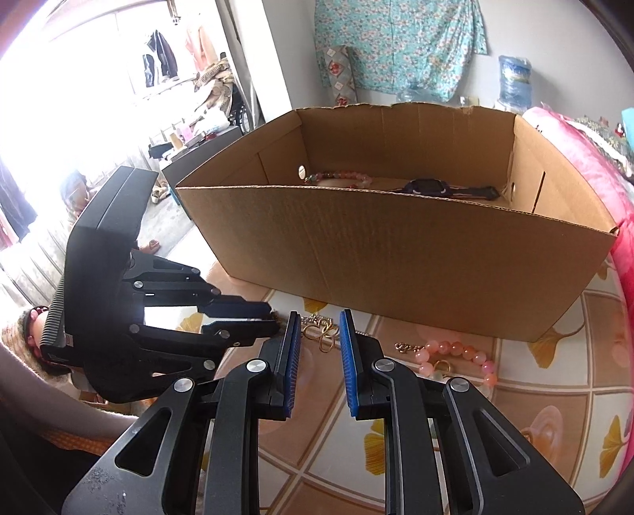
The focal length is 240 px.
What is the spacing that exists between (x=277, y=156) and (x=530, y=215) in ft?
0.909

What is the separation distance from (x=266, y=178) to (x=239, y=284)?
128 millimetres

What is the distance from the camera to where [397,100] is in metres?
1.481

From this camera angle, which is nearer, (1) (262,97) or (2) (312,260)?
(2) (312,260)

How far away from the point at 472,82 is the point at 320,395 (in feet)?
6.770

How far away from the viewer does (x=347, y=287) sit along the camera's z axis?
166 mm

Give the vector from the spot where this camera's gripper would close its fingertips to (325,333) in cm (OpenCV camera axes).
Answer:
(0.0, 1.9, 5.0)

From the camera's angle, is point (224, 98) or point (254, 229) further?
point (224, 98)

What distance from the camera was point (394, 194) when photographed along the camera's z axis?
3.70 inches

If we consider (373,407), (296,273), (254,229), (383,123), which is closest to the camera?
(373,407)

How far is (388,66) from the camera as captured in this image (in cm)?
138.2

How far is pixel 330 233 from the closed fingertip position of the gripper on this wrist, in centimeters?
5.1

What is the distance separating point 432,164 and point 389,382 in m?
0.285

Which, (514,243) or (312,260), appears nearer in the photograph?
(514,243)

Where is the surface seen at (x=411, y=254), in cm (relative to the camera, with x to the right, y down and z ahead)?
(4.4, -0.3, 11.7)

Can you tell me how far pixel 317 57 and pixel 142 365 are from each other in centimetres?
219.6

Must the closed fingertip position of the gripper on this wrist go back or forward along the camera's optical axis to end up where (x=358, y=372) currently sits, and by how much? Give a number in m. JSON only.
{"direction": "back", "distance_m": 0.054}

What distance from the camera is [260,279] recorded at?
217 mm

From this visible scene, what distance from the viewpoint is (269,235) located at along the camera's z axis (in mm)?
156

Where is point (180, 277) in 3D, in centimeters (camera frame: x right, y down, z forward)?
(-11.4, 1.4, 16.8)

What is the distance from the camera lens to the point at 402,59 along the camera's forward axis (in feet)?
4.234

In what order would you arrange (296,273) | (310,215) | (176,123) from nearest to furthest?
(310,215), (296,273), (176,123)

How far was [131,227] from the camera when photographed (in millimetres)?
75

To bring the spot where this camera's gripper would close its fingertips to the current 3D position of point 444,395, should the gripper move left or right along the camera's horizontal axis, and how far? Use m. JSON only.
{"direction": "right", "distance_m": 0.038}

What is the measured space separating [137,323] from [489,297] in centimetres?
21.1

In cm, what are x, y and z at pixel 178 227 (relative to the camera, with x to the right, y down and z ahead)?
(-93.6, -21.0, 136.1)

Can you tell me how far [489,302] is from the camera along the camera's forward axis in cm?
11.8
